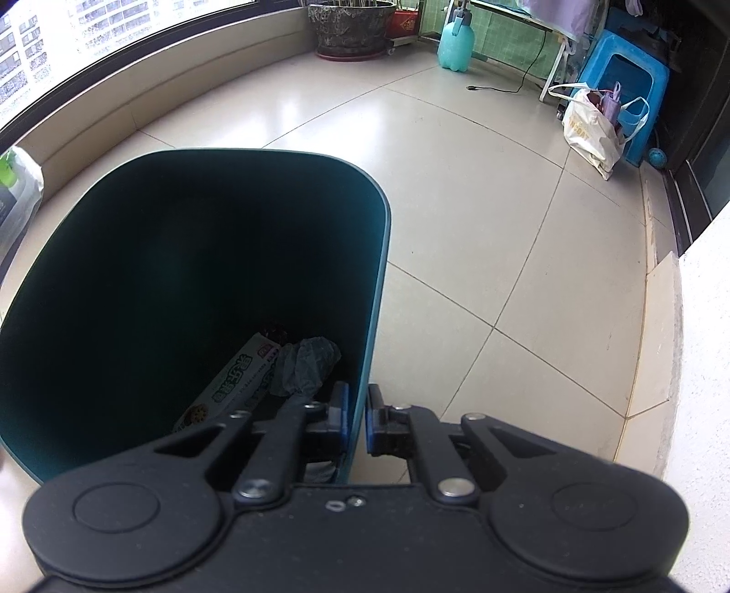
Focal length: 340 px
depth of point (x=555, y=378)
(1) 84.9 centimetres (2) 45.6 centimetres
(2)
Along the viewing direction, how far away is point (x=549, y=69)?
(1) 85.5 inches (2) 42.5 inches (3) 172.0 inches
(2)
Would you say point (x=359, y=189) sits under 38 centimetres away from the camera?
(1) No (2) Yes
(2)
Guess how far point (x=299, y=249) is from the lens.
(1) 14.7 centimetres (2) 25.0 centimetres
(2)
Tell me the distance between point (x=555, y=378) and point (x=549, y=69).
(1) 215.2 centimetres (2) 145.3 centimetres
(2)
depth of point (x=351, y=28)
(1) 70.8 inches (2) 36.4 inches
(2)
